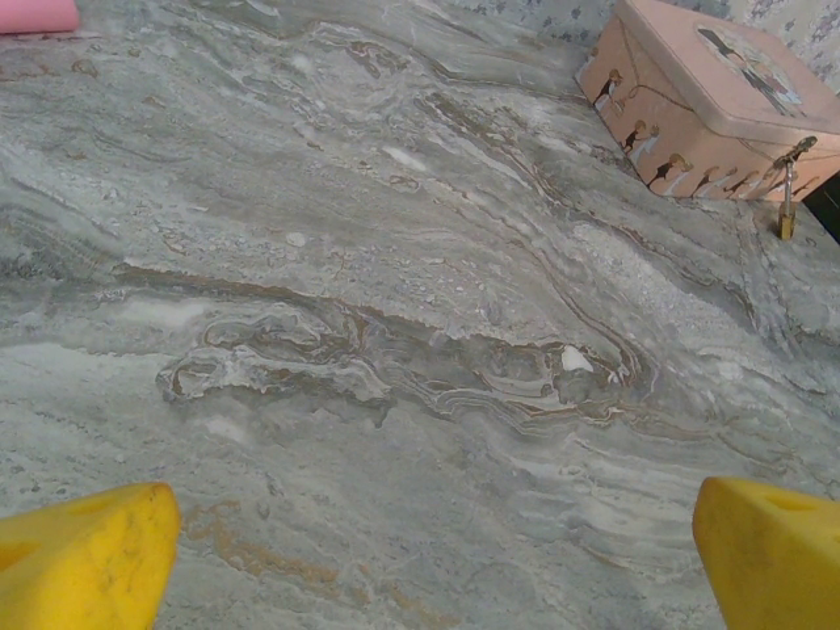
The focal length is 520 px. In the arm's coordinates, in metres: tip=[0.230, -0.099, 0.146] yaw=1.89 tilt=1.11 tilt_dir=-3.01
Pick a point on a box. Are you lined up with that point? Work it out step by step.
Box: pixel (704, 99)
Going straight down, the gripper lands at: (308, 601)
Offset right in the image ~ 0.245 m
Offset up in the image ~ 0.350 m
Image right, in the arm's axes = (cos(yaw), sin(yaw)) = (cos(1.89), sin(1.89)) = (-0.314, 0.949)
Image up, in the arm's axes = (-sin(yaw), cos(yaw)) = (-0.949, -0.314)
Move = offset right * image right + offset up * image up = 0.245 * (-0.314, 0.949) + 0.350 * (-0.949, -0.314) = (-0.409, 0.123) m
Goal = tip + move = (0.230, -0.099) + (-0.409, 0.123) = (-0.179, 0.024) m
Distance to move = sqrt((-0.409)**2 + 0.123**2) = 0.427 m
Lined up (within 0.02 m)? 0.427 >= 0.02, so no
